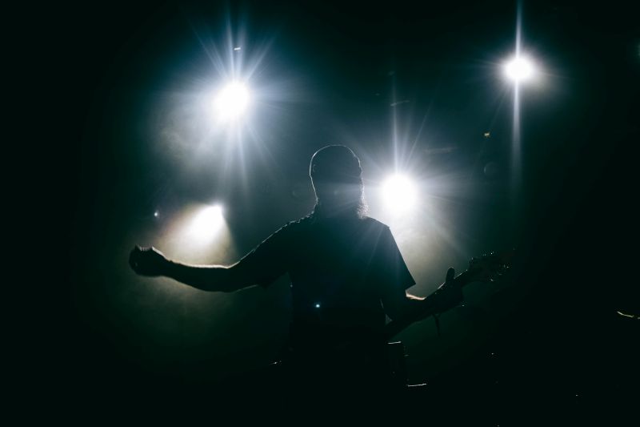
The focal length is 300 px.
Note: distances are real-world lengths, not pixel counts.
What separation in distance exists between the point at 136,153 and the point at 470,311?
5150 mm

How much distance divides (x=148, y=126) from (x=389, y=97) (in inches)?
140

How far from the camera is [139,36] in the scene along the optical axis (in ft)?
11.4

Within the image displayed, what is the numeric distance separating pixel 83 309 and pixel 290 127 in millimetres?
3893

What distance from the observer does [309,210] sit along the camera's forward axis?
557 cm

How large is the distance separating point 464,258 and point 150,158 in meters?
5.48

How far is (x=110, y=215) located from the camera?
4332 millimetres

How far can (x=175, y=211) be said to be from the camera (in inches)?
200

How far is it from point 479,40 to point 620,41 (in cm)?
175

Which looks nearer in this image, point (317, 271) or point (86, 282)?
point (317, 271)

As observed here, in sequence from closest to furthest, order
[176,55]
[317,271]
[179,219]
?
[317,271] → [176,55] → [179,219]

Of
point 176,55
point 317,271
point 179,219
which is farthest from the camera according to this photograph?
point 179,219

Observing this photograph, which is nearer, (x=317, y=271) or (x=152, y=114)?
(x=317, y=271)

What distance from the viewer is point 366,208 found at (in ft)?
7.12

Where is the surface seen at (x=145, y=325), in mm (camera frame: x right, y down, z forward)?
(-2726, 1747, 4754)

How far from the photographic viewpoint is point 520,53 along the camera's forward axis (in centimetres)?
404

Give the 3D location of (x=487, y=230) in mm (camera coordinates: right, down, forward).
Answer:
(2895, 290, 5266)

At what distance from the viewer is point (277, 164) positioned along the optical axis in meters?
5.38

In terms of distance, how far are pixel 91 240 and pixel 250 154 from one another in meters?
2.58

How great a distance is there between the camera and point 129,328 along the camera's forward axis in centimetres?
462

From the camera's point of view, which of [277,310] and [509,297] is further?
[277,310]

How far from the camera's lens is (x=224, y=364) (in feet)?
16.5

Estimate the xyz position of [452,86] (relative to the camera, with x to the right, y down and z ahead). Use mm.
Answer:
(1928, -1840, 4438)
